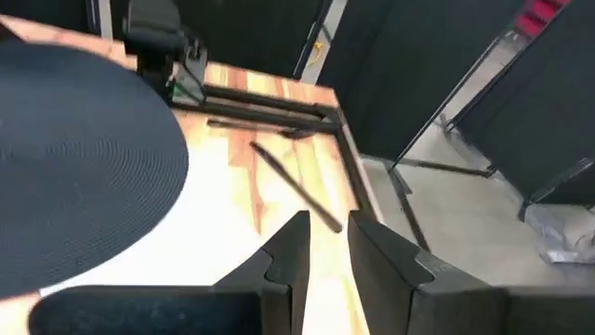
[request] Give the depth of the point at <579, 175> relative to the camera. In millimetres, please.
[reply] It's about 2085mm away.
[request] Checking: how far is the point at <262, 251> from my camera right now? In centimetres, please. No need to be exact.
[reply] 7cm.
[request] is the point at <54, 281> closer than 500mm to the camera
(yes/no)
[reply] Yes.
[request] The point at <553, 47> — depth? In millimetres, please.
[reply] Close to 2026mm.
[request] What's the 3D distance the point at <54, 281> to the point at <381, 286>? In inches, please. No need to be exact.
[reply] Looks like 14in.
